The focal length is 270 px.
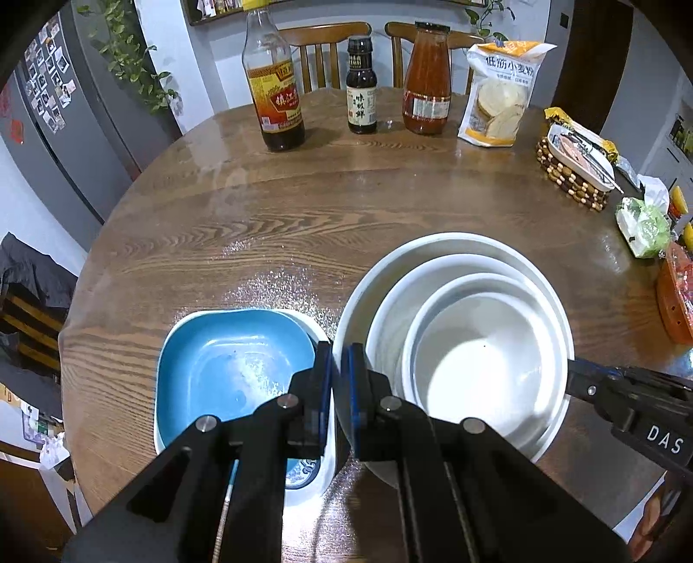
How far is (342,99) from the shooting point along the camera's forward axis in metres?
0.442

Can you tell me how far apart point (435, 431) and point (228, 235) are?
276 millimetres

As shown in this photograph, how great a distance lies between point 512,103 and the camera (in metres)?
0.268

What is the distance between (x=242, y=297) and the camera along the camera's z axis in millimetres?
231

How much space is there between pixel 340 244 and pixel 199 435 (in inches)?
8.50

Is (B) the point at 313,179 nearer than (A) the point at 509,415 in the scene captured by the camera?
No

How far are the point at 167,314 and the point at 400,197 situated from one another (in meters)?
0.282

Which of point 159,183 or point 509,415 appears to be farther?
point 159,183

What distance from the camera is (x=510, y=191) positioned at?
290mm

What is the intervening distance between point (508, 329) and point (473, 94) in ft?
1.151

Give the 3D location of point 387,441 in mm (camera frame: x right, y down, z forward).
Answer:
(12, 46, 67)

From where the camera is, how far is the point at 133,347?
0.683ft

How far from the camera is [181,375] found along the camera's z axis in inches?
6.93

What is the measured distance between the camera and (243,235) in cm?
27.0

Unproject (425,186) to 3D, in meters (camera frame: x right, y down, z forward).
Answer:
(0.094, -0.117, 0.295)

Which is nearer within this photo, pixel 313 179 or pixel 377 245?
pixel 377 245

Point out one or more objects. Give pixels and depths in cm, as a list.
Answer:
- vinegar bottle [273,83]: 25.1 cm
- round wooden table [347,208]: 28.0 cm
- small dark sauce bottle [360,87]: 29.3 cm
- blue square dish [234,369]: 18.6 cm
- brown wooden counter [304,208]: 28.4 cm

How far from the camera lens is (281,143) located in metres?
0.336
